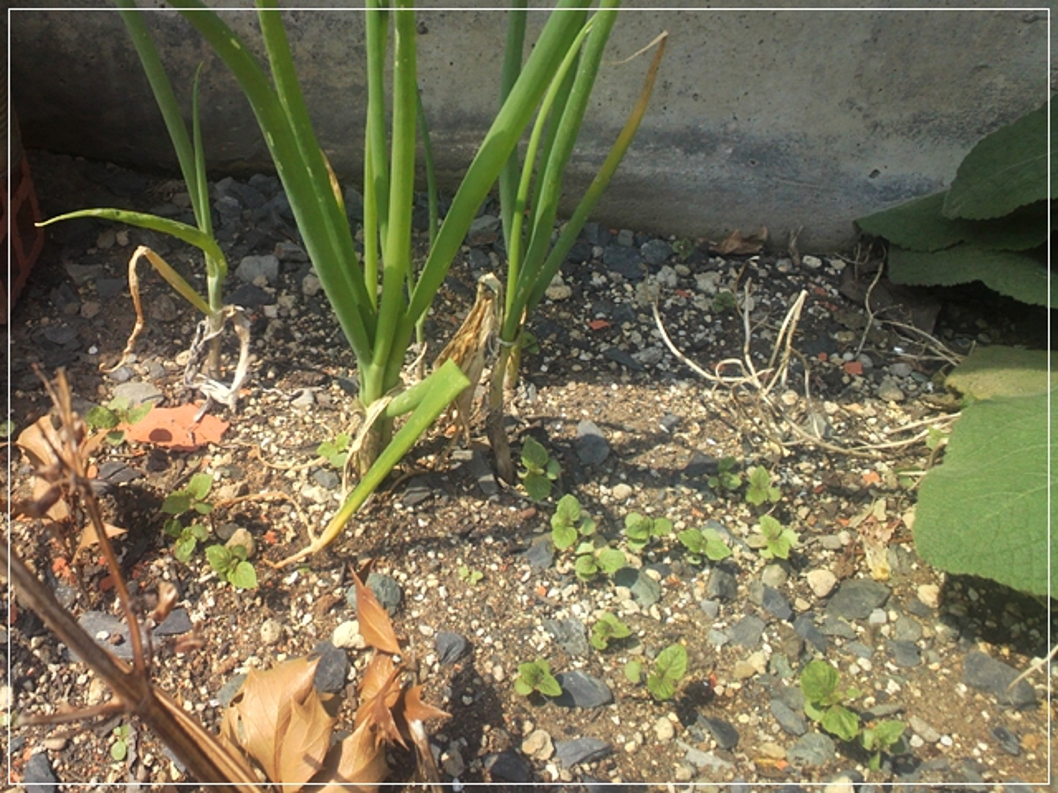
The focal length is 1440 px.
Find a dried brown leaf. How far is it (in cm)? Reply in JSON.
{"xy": [374, 620], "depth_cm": 62.0}
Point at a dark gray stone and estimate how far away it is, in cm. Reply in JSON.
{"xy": [857, 598], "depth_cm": 66.9}
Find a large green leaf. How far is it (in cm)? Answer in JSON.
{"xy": [992, 496], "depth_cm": 62.9}
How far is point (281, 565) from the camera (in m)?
0.645
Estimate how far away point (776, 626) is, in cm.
65.5
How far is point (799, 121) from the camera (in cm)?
82.4
